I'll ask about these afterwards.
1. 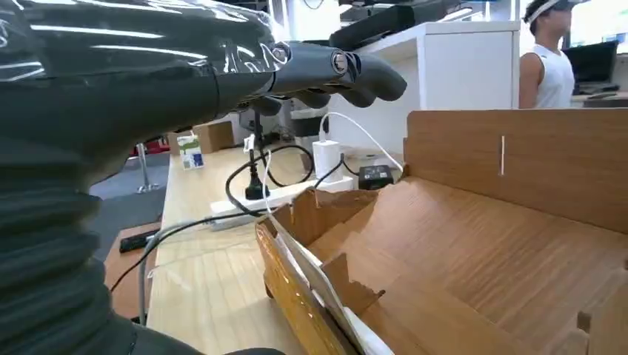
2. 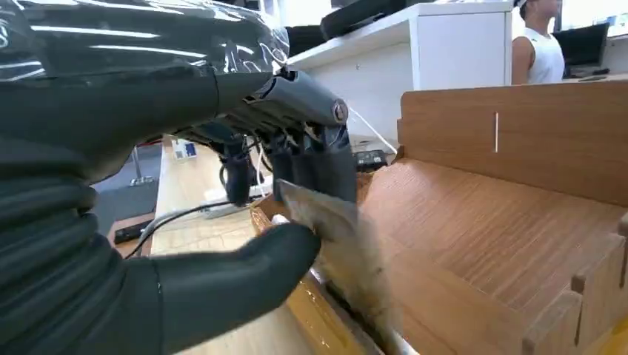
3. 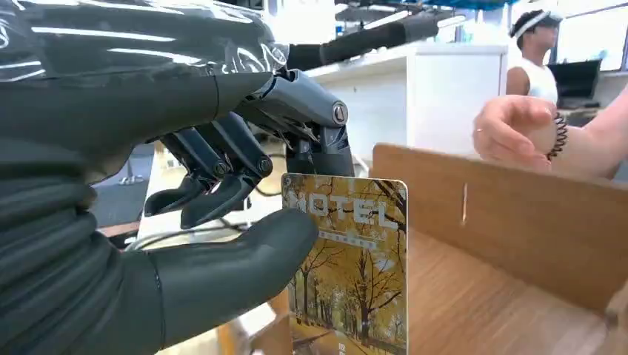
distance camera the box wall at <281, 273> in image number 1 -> Roughly 7.6 inches
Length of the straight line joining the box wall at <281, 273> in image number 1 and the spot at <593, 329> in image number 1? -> Roughly 5.8 inches
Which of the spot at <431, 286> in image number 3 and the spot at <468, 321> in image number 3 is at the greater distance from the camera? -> The spot at <431, 286> in image number 3
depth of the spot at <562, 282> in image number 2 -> Roughly 5.0 inches
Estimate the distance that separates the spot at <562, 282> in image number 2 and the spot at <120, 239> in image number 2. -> Roughly 30.6 inches
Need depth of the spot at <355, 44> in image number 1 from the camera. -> Roughly 21.1 inches
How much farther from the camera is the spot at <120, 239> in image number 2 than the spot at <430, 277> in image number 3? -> 19.4 inches
